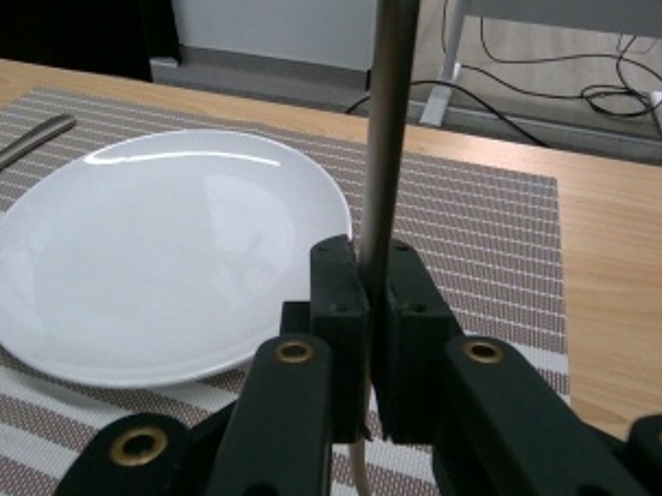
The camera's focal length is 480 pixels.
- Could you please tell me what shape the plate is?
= The plate is round.
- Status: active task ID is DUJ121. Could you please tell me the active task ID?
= DUJ121
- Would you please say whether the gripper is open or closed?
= Closed around a thin metal object.
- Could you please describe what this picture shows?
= A black gripper holds a thin metal object upright over a table set with a white plate on a striped placemat, with dark cables on the floor in the background.
- Measure how far the striped placemat located at (499,219) and the spot at (188,73) are from each other. Report lengths in cm.
= 186.6
- distance camera the striped placemat located at (499,219)
Report lengths in cm.
= 30.3
